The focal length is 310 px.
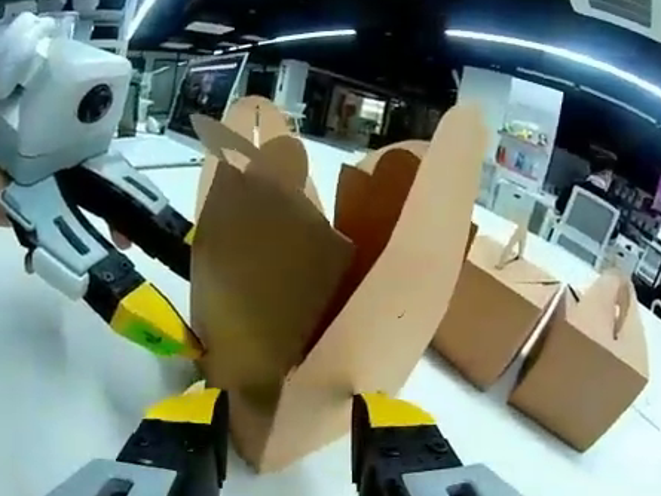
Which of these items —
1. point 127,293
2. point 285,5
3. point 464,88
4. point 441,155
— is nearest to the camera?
point 441,155

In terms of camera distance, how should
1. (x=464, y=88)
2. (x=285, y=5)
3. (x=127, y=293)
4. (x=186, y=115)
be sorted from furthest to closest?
1. (x=464, y=88)
2. (x=285, y=5)
3. (x=186, y=115)
4. (x=127, y=293)

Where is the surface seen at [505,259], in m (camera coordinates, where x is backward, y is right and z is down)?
(-0.224, 0.142, 0.009)

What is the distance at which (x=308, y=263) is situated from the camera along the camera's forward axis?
82 millimetres

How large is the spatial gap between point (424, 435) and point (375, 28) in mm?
5080

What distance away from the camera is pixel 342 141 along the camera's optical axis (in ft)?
17.353

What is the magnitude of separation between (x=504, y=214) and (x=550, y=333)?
2983 mm

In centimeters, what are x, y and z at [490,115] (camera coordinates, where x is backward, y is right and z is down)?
(-423.9, 263.5, -208.9)

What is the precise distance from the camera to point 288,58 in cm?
481.8

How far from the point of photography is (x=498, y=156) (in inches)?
132.73

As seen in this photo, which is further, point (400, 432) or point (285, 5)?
point (285, 5)

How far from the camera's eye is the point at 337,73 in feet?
15.855

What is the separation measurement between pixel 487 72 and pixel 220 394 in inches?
222.82

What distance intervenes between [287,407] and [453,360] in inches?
7.21

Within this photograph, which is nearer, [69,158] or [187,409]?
[187,409]

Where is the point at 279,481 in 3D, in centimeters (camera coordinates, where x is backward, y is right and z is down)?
(-12.3, -2.1, 11.7)

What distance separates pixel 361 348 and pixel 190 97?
85.5 centimetres

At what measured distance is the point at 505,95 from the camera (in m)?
4.012

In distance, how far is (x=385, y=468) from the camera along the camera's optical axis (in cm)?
6.3

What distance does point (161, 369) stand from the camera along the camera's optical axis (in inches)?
6.47

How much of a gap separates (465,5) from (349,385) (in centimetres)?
388.3

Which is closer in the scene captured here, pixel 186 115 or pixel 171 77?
pixel 186 115

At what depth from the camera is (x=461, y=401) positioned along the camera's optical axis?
19.8 centimetres
